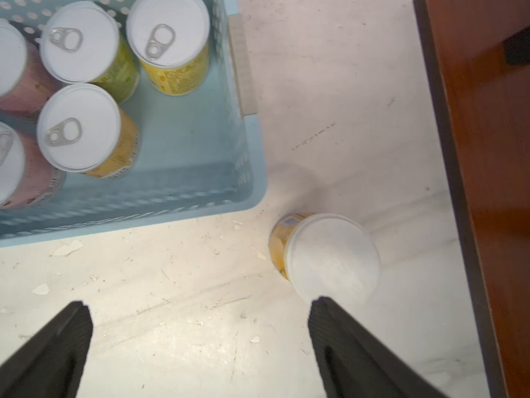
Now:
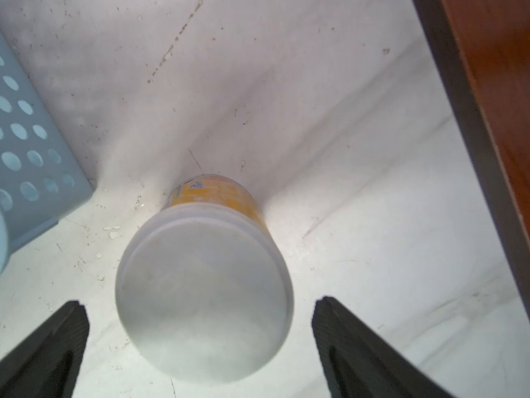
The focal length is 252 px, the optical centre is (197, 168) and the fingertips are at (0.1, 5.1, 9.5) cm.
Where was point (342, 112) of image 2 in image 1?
[397, 211]
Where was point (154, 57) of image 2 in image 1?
[300, 138]
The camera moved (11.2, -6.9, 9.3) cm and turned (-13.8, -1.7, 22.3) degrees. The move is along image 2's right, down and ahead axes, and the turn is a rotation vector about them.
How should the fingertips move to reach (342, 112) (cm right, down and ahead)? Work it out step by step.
Match in image 1: (397, 211)
Lens distortion: small
Corrected for the turn = (397, 211) rotated by (13.8, 1.7, -22.3) degrees = (404, 67)
Shift in x = 404 - 342 = 62 px
Pixels from centre = 404 - 197 = 207 px
Depth = (focal length × move right - pixels from centre × move ahead) / shift = (252 × 11.2 - 207 × 9.3) / 62 = (2822.4 - 1925.1) / 62 = 897.3 / 62 = 14.5 cm
Right of the camera ≈ 8.4 cm
Down from the camera ≈ -3.0 cm
From the fingertips = (right, down, depth) - fingertips = (8.4, -3.0, 14.5) - (0.1, 5.1, 9.5) = (8.3, -8.1, 5.0) cm
Between the fingers? no
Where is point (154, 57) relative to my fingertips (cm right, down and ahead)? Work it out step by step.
Match in image 1: (300, 138)
Lens distortion: small
Corrected for the turn = (300, 138) rotated by (13.8, 1.7, -22.3) degrees = (284, 31)
Shift in x = 284 - 154 = 130 px
Pixels from centre = 284 - 197 = 87 px
Depth = (focal length × move right - pixels from centre × move ahead) / shift = (252 × 11.2 - 87 × 9.3) / 130 = (2822.4 - 809.1) / 130 = 2013.3 / 130 = 15.5 cm
Right of the camera ≈ -2.6 cm
Down from the camera ≈ -6.4 cm
From the fingertips = (right, down, depth) - fingertips = (-2.6, -6.4, 15.5) - (0.1, 5.1, 9.5) = (-2.7, -11.5, 6.0) cm
Between the fingers? no
